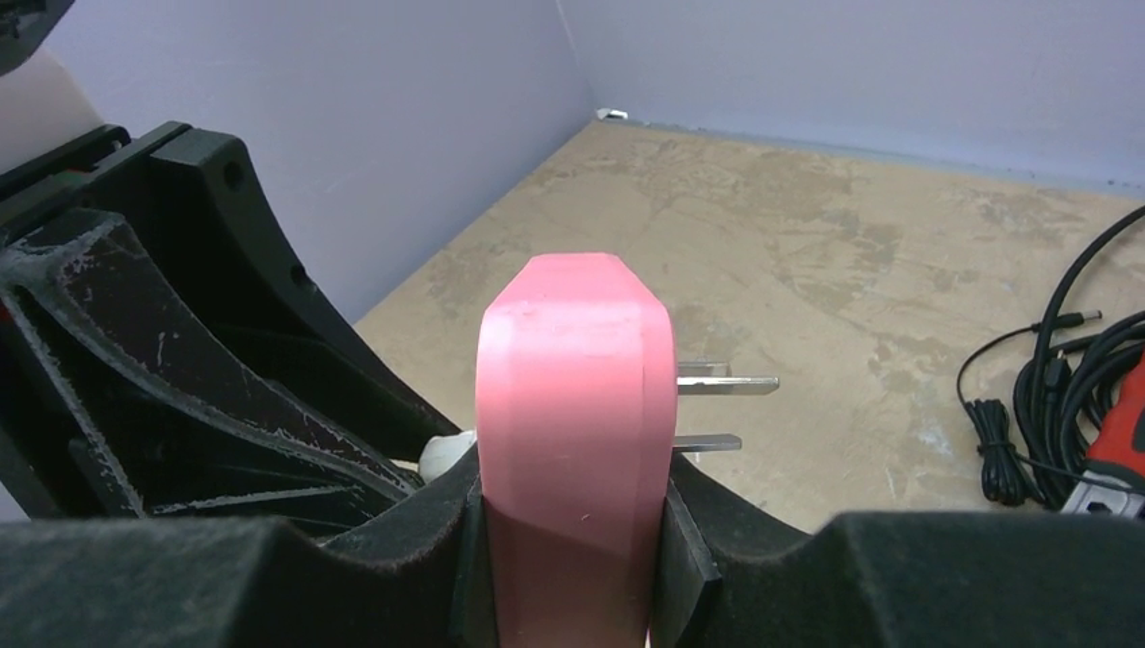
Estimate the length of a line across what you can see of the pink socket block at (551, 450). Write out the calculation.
Actual size ≈ 2.8 cm
Endpoints: (480, 450), (670, 450)
Size in the image = 670 - 480 = 190 px
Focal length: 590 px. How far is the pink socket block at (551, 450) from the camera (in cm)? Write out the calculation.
Depth = focal length × actual size / size in the image = 590 × 2.8 / 190 = 8.7 cm
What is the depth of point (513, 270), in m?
0.605
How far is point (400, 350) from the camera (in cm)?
58.2
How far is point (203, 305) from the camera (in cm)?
15.8
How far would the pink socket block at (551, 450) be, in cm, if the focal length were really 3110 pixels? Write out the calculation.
Depth = focal length × actual size / size in the image = 3110 × 2.8 / 190 = 45.8 cm
